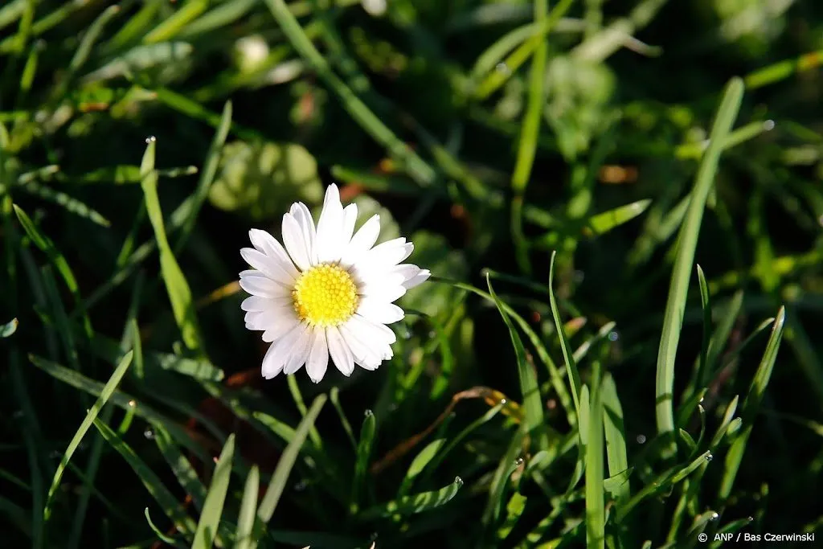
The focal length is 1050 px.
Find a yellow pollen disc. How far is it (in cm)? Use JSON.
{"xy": [325, 296], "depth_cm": 12.5}
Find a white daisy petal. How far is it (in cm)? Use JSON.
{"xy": [330, 227], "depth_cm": 12.5}
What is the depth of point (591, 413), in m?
0.123
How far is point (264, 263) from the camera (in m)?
0.123
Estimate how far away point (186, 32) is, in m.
0.151
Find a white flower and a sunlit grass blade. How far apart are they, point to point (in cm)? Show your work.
White flower: at (326, 289), depth ~ 12.5 cm
Sunlit grass blade: at (688, 260), depth ~ 13.0 cm
Difference across the image ~ 4.4 cm
Depth difference = 13.0 - 12.5 = 0.5 cm
Straight-line distance = sqrt(difference across the image**2 + depth difference**2) = sqrt(4.4**2 + 0.5**2) = 4.4 cm
